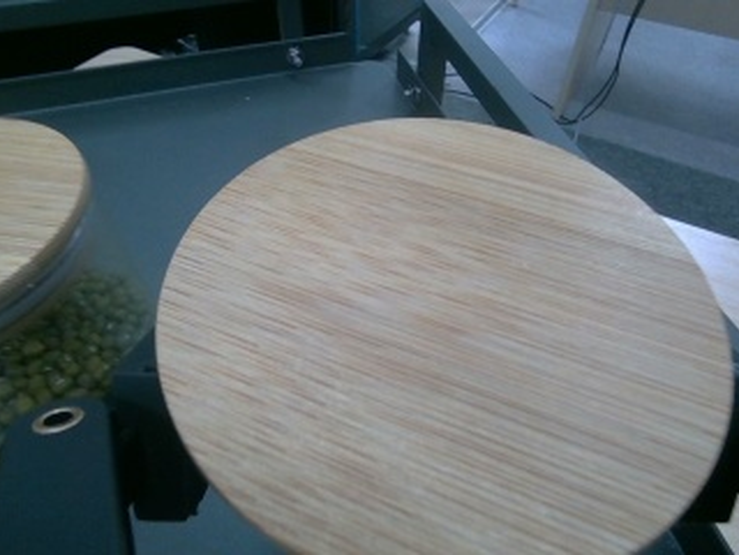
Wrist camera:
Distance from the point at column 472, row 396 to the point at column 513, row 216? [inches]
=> My estimate is 1.2 inches.
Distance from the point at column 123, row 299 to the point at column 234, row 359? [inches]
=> My estimate is 2.9 inches.
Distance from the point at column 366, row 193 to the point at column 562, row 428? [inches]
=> My estimate is 1.8 inches.
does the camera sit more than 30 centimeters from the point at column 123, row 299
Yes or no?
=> No.
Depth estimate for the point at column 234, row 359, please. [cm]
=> Looks like 6.5 centimeters.
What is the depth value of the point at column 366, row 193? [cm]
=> Its depth is about 8.1 centimeters.
